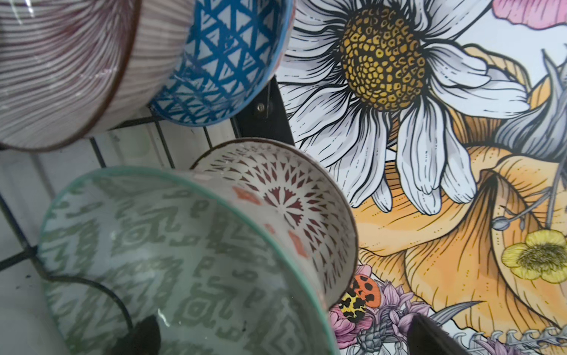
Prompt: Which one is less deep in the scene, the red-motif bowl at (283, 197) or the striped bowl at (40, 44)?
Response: The closer one is the striped bowl.

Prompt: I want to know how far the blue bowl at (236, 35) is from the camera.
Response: 16.2 cm.

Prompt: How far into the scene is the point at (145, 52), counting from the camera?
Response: 6.4 cm or so.

